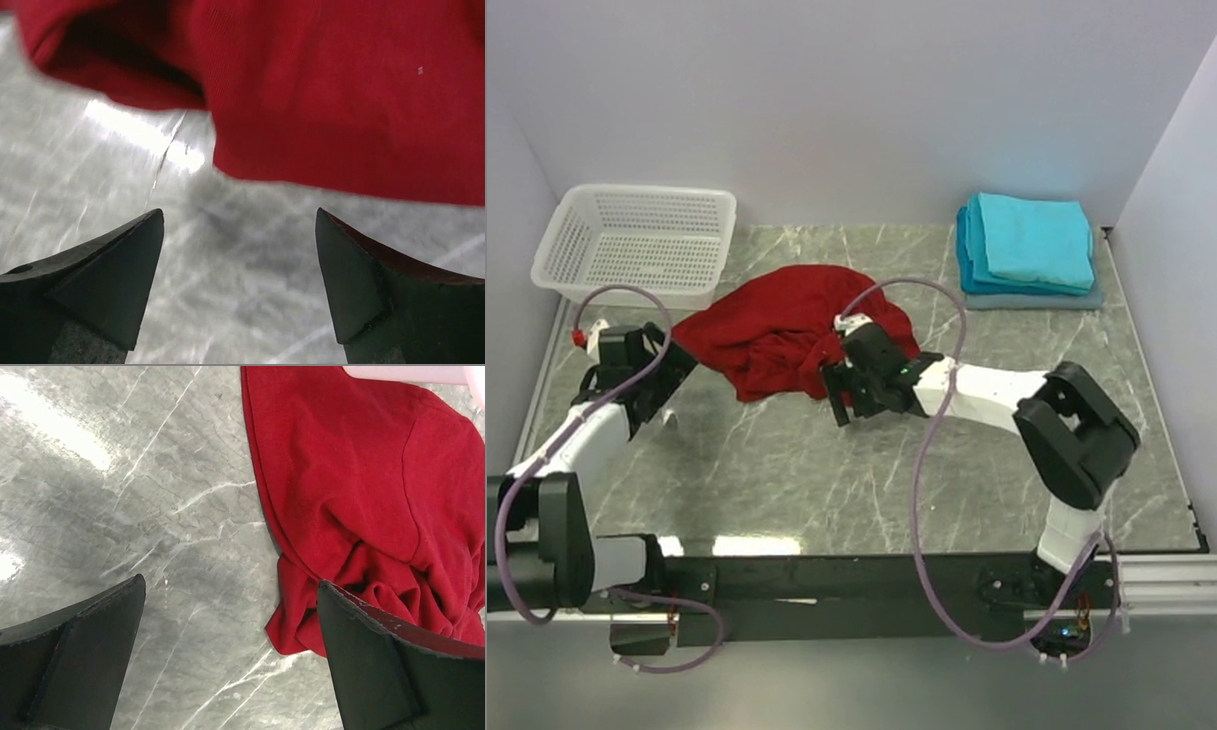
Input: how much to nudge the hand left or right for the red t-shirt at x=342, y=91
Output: right: 0.048 m
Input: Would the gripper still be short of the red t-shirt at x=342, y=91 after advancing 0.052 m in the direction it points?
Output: no
